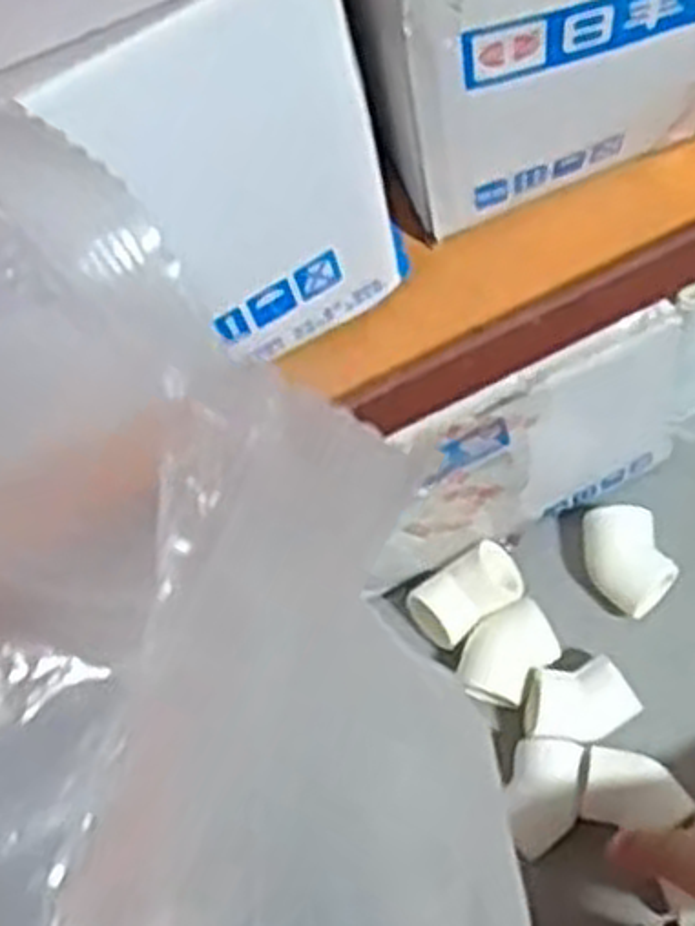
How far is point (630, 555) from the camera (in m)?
0.65
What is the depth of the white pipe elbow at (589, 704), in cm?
64.2
